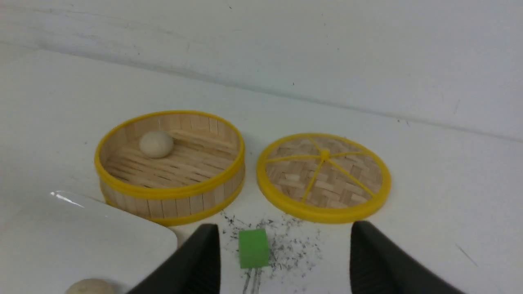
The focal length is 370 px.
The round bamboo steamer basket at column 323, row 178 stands 4cm high.
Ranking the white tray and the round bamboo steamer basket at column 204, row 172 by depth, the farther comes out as the round bamboo steamer basket.
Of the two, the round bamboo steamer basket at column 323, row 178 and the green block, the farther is the round bamboo steamer basket.
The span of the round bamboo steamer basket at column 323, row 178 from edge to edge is 21cm.
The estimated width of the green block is 4cm.
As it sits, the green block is 3cm tall.
